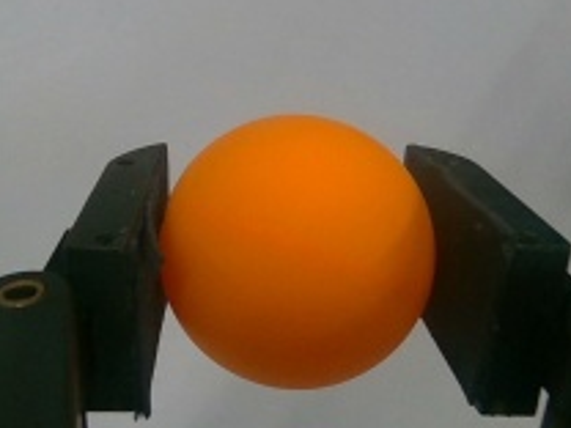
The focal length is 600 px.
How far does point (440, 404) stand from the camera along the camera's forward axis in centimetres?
24.8

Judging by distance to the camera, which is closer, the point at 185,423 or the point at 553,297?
the point at 553,297

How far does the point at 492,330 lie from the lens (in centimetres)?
8.0

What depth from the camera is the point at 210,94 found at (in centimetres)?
27.6

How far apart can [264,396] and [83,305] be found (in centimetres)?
16.5

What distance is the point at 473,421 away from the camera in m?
0.25

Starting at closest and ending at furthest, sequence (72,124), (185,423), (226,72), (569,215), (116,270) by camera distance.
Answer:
(116,270)
(185,423)
(72,124)
(226,72)
(569,215)

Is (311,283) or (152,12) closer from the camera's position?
(311,283)

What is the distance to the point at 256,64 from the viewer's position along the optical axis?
29.0cm

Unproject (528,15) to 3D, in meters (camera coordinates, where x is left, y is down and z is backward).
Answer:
(-0.141, -0.117, -0.360)

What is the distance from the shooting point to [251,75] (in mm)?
287

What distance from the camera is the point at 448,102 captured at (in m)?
0.32

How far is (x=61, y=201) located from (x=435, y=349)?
16.5cm

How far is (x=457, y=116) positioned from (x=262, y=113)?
0.341 feet

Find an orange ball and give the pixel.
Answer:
(297, 251)

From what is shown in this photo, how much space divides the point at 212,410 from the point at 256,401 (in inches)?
0.67

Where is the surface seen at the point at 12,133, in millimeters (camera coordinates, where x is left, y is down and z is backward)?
(116, -34, -240)

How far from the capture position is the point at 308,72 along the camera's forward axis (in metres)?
0.30
